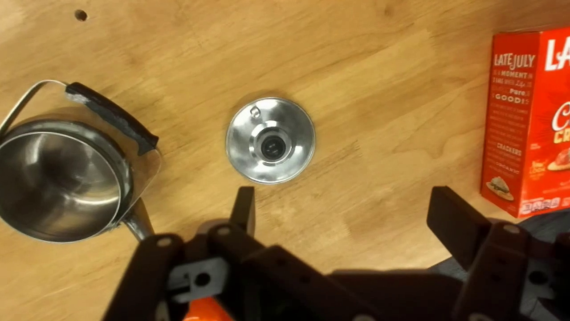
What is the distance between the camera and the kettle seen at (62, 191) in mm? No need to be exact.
approx. 325mm
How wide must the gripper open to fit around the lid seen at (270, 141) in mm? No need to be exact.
approx. 97mm
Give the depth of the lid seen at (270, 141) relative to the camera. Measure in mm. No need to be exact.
approx. 351mm
